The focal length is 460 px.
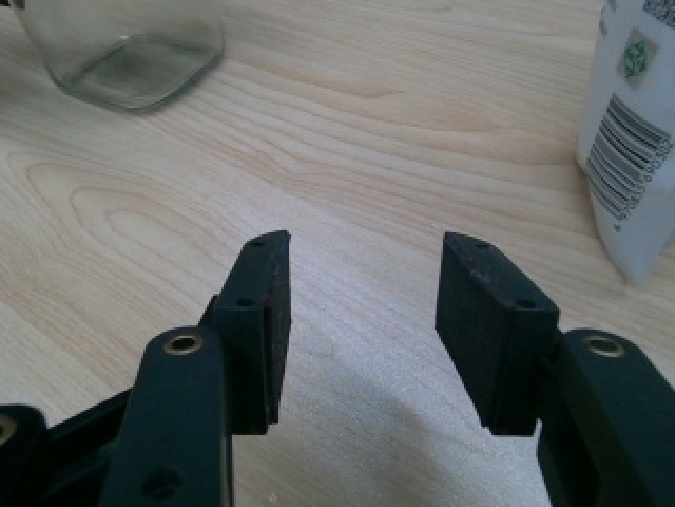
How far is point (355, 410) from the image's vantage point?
12.4 cm

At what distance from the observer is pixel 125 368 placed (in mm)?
132

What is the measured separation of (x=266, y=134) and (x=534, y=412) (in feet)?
0.527

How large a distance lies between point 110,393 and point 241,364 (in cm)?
7.5

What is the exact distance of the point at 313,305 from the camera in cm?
14.5

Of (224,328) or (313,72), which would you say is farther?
(313,72)

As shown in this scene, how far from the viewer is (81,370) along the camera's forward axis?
132mm

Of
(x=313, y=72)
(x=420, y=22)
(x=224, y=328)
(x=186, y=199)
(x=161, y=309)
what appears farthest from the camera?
(x=420, y=22)

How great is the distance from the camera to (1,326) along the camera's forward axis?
0.142 metres

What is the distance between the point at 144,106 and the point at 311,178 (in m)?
0.096

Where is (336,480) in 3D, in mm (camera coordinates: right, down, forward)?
(0, 56, 113)

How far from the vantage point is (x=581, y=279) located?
0.151m

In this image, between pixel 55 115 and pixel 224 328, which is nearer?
pixel 224 328

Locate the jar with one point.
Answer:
(127, 49)

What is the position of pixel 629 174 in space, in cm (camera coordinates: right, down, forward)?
(8.7, -2.4, 13.8)

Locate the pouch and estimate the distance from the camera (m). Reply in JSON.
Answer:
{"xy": [669, 136], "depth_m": 0.124}

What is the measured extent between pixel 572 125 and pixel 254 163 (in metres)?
0.140

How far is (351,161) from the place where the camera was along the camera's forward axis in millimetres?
189

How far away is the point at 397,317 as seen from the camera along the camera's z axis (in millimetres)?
142
